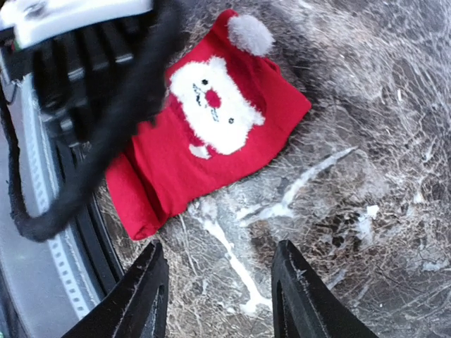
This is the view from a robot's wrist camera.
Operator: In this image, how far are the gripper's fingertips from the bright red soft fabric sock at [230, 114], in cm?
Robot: 7.3 cm
